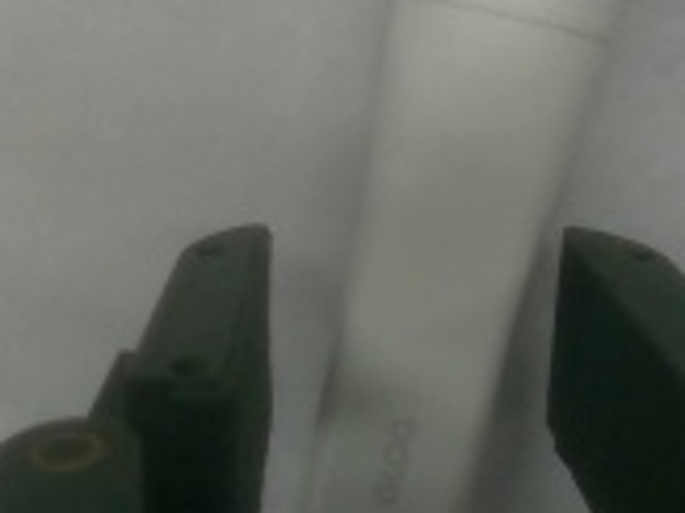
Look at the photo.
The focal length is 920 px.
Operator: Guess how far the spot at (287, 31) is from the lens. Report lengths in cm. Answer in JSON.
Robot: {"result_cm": 11.8}
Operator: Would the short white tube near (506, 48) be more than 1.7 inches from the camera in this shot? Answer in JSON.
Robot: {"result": true}
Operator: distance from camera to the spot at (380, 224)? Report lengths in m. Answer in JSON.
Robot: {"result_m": 0.102}
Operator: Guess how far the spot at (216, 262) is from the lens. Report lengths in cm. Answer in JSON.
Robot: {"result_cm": 8.9}
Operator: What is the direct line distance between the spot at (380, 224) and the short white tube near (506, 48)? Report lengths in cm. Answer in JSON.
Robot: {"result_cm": 2.3}
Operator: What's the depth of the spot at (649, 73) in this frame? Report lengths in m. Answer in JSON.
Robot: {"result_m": 0.115}
